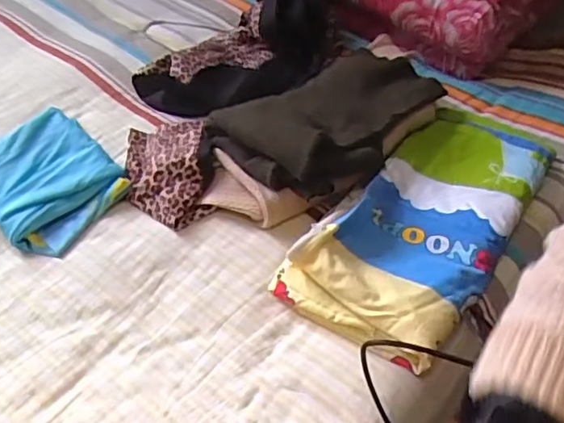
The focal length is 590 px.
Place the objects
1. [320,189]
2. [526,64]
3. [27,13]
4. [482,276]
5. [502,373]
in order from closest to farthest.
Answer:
[502,373]
[482,276]
[320,189]
[526,64]
[27,13]

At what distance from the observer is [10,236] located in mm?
684

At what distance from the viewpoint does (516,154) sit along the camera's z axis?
72.7cm

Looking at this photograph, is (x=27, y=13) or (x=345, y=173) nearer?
(x=345, y=173)

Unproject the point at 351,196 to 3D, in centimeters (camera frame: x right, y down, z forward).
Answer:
(8.5, -1.8, 72.6)

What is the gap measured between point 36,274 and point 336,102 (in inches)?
16.48

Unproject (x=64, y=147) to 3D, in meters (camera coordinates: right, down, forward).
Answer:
(-0.274, -0.081, 0.749)

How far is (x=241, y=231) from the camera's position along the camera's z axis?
694 mm

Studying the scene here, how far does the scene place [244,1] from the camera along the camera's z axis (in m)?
1.025

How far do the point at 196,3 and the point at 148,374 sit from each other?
27.06 inches

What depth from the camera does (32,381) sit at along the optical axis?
1.913ft

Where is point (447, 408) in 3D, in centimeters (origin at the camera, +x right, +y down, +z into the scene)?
(16.0, 19.0, 57.2)

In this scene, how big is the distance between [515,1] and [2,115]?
752 mm

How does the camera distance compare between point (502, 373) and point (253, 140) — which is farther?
point (253, 140)

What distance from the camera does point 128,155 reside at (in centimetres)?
76.7

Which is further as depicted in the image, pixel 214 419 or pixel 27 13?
pixel 27 13

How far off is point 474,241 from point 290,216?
0.212 metres

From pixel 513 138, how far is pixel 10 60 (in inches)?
29.06

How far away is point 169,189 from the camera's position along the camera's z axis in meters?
0.713

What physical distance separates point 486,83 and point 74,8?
67.9cm

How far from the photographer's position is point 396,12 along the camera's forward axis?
0.898m

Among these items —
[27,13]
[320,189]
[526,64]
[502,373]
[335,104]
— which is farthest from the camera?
[27,13]

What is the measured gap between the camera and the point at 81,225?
2.295ft
